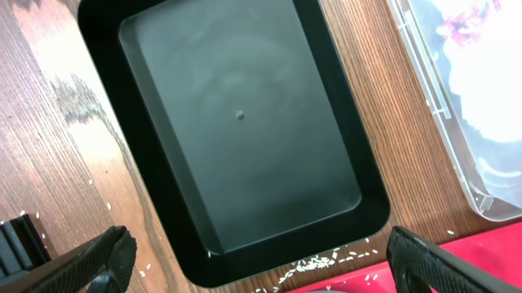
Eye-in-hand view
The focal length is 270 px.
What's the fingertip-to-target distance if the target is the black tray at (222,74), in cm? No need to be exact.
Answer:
Approximately 19 cm.
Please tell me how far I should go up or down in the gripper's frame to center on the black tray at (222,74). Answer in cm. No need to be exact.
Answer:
2 cm up.
